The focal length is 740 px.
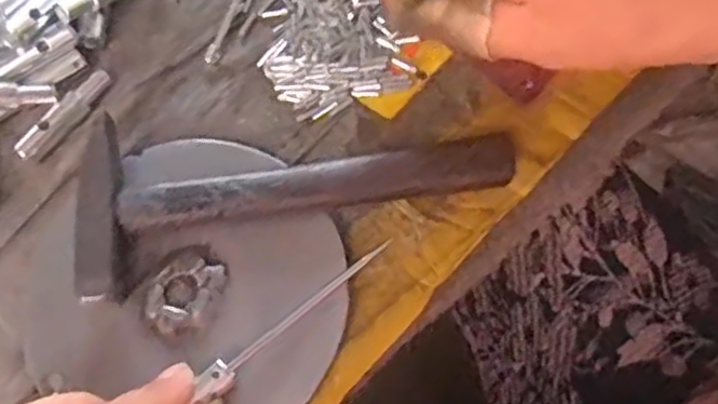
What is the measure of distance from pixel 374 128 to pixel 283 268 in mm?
74

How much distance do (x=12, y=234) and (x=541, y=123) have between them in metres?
0.230

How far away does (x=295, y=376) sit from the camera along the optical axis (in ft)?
0.938

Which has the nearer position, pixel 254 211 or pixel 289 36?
pixel 254 211

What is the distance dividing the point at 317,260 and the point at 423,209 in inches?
1.94

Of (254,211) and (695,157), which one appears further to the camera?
(695,157)

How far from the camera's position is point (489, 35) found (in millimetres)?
290

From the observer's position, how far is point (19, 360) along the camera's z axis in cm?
29.0

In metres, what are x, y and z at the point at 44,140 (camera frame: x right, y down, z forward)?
(-0.136, -0.026, 0.320)

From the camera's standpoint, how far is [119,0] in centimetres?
34.7

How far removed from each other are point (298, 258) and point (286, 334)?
3.1 centimetres

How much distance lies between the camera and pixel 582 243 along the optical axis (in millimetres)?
445

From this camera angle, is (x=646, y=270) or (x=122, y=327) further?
(x=646, y=270)

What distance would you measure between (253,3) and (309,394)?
0.179m

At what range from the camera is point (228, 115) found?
1.068 ft

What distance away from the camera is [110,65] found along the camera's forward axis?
33.5cm

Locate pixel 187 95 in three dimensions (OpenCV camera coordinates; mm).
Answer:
(-77, -47, 329)

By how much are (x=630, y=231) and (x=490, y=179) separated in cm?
19.6

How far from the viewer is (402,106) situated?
0.324 m

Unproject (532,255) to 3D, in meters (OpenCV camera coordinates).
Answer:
(0.106, 0.033, 0.449)

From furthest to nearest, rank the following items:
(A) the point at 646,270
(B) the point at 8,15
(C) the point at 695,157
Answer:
1. (C) the point at 695,157
2. (A) the point at 646,270
3. (B) the point at 8,15

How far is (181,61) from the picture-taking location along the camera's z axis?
33.6 cm

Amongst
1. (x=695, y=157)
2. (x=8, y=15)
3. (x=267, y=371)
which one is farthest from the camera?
(x=695, y=157)
